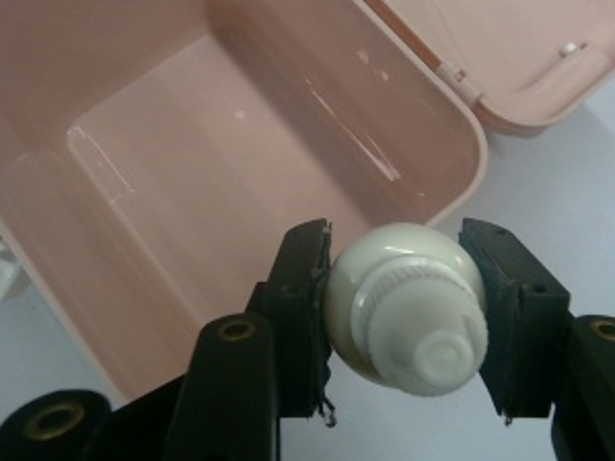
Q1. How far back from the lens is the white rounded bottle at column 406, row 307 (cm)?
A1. 7 centimetres

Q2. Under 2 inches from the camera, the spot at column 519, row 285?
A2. Nope

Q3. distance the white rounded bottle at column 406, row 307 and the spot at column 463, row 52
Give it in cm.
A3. 18 centimetres

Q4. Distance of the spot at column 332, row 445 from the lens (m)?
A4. 0.26 metres

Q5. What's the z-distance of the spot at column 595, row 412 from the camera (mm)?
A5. 56 millimetres

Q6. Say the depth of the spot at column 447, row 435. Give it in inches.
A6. 10 inches

